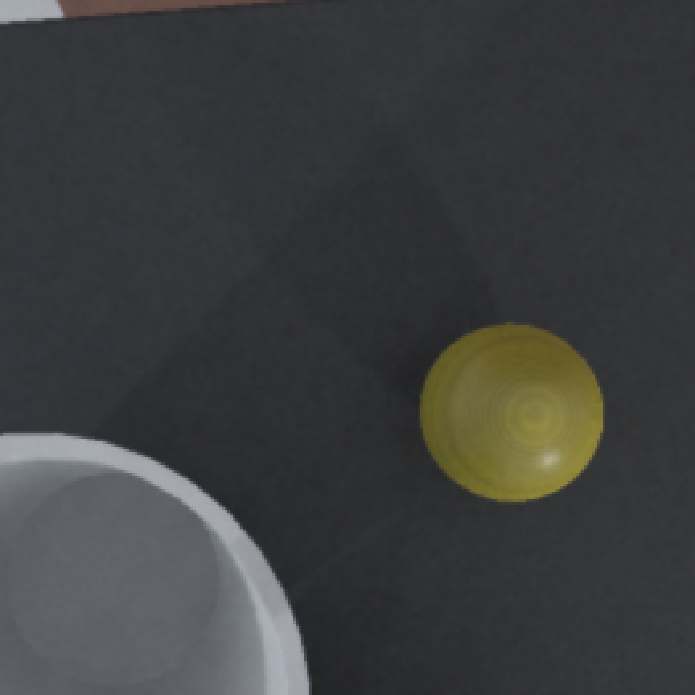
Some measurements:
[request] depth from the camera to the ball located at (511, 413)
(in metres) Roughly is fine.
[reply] Maybe 0.21 m.
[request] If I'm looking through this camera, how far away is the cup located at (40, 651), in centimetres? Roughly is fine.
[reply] Roughly 23 cm.
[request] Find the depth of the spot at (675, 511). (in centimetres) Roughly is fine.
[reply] The spot at (675, 511) sits about 25 cm away.
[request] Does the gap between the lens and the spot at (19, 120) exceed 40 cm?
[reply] No.
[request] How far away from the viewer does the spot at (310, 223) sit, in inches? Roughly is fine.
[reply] Somewhere near 10 in.
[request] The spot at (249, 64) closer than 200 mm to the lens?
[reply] No.
